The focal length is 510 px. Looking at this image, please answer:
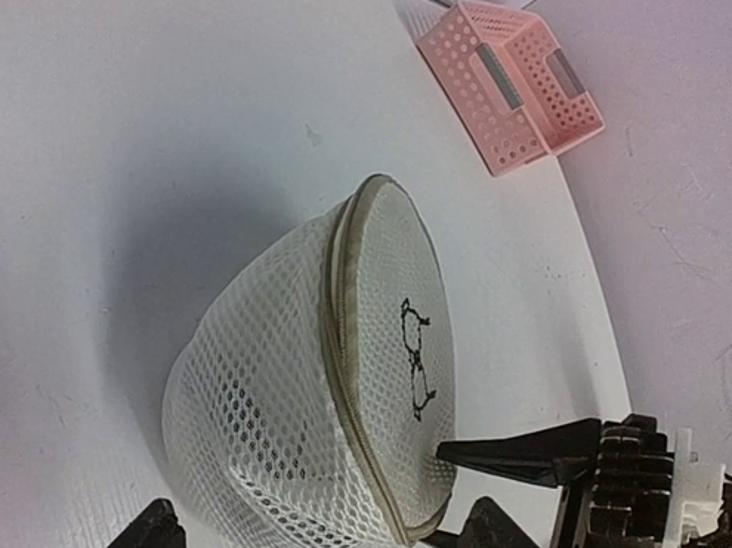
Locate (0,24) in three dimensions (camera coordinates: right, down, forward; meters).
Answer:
(-0.243, -0.169, 0.247)

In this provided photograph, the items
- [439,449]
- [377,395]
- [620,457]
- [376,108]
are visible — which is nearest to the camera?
[620,457]

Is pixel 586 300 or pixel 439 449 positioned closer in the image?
pixel 439 449

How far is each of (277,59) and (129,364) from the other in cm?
28.5

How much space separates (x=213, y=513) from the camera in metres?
0.20

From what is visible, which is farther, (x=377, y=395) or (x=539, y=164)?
(x=539, y=164)

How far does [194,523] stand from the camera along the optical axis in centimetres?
24.8

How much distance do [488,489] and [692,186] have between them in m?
0.53

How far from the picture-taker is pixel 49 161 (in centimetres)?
25.4

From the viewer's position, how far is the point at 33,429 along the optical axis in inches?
8.21

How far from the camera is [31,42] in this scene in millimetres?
261

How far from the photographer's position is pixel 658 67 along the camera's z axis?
637 mm

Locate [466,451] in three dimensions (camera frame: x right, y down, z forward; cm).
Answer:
(4.9, 8.5, 23.0)

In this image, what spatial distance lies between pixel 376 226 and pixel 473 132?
1.376 ft

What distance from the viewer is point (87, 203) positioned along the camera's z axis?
264mm

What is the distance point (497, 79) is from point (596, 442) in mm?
413

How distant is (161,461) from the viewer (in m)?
0.25

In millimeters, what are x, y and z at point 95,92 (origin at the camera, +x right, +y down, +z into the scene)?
(-177, -121, 285)

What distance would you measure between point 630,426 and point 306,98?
36.3 cm

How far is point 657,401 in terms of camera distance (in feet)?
2.22

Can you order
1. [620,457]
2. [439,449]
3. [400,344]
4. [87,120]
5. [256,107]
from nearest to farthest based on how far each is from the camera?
1. [620,457]
2. [400,344]
3. [439,449]
4. [87,120]
5. [256,107]

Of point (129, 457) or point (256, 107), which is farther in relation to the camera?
point (256, 107)

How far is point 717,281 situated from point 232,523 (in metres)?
0.70
